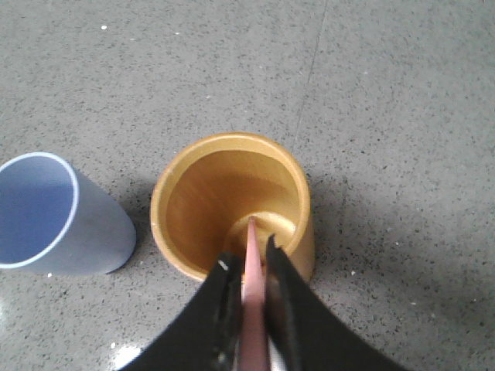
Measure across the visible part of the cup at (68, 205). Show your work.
Real span ≈ 7.7 cm
Opposite edges: (68, 164), (68, 274)
Apparent span = 274 - 164 = 110 px
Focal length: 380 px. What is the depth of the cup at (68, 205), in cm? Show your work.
Depth = focal length × real span / apparent span = 380 × 7.7 / 110 = 26.6 cm
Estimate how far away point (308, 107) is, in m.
0.35
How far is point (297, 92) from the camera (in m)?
0.36
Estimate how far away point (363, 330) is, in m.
0.27
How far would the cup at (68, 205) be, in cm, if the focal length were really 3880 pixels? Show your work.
Depth = focal length × real span / apparent span = 3880 × 7.7 / 110 = 271.6 cm
